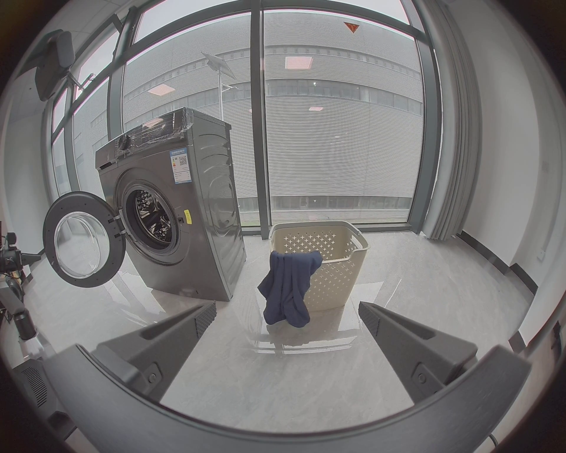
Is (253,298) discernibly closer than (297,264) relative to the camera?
No

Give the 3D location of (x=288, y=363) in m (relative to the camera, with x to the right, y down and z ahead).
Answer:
(0.018, 0.520, 0.453)

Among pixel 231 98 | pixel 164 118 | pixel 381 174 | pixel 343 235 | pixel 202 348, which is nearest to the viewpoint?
pixel 164 118

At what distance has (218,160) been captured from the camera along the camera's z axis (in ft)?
1.97

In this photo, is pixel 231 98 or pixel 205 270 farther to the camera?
pixel 231 98

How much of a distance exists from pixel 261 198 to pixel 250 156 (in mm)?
349

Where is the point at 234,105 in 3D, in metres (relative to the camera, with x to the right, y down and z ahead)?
(-0.367, -0.902, 0.942)

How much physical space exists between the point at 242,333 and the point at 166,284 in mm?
502

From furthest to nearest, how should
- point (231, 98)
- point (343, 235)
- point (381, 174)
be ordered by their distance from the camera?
point (381, 174) > point (231, 98) > point (343, 235)

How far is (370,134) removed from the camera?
1048 mm

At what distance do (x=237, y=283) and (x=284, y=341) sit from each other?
43.3cm

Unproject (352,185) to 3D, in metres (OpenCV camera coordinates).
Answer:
(0.603, -0.349, 1.251)

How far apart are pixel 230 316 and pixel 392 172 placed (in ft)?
5.39

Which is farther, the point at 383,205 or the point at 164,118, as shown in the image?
the point at 383,205

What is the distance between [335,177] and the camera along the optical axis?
1.22 m

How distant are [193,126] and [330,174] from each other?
1.07 metres

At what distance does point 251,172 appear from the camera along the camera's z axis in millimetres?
1172

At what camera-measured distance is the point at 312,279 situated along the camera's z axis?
21.15 inches

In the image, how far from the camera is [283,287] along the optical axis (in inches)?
20.27

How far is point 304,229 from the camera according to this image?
29.14 inches

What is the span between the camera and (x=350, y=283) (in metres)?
0.59

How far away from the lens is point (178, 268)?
0.62 metres

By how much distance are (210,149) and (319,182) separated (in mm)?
931
